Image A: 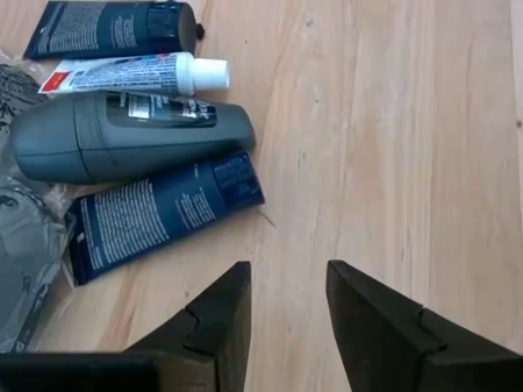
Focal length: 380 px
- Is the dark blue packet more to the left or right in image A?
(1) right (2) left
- (2) left
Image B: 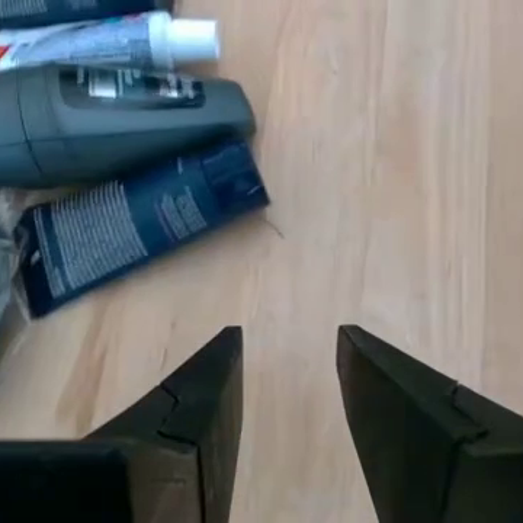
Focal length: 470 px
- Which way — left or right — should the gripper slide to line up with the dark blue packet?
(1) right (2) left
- (2) left
